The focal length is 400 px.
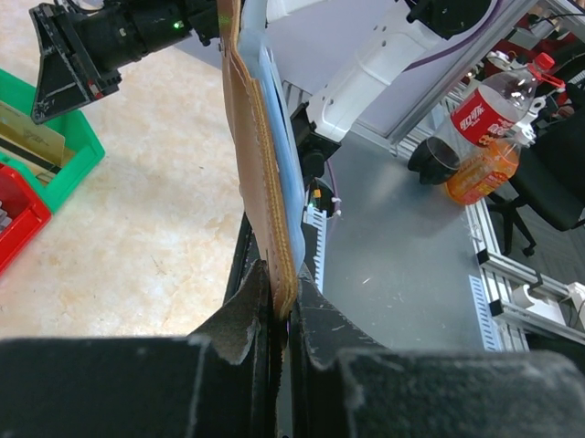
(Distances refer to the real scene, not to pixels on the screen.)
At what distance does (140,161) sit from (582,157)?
2729mm

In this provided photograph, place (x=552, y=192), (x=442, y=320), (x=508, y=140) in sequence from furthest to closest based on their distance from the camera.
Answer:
(x=552, y=192)
(x=508, y=140)
(x=442, y=320)

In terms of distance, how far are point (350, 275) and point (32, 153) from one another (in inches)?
19.35

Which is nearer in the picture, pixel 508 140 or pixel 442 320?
pixel 442 320

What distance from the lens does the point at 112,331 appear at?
0.44m

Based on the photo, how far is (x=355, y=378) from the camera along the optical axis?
3.9cm

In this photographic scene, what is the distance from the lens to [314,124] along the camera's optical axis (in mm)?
566

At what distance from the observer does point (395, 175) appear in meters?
0.90

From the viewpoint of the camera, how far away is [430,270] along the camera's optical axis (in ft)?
2.52

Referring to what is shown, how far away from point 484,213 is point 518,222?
1881mm

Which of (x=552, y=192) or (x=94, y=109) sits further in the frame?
(x=552, y=192)

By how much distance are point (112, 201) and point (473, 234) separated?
2.514ft

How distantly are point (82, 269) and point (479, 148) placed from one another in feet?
2.62

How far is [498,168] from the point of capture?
861 mm

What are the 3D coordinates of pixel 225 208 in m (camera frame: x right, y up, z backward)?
(-0.105, 0.016, -0.613)

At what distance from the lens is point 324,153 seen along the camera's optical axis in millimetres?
598

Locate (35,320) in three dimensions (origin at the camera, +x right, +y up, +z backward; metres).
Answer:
(-0.271, -0.107, -0.403)

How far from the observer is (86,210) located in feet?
1.64

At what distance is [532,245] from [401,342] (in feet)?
8.09

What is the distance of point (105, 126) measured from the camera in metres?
0.59

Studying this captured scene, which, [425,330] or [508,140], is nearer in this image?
[425,330]

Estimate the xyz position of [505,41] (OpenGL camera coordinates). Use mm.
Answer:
(491, 410, -916)

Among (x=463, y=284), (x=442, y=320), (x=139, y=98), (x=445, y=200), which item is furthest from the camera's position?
(x=445, y=200)
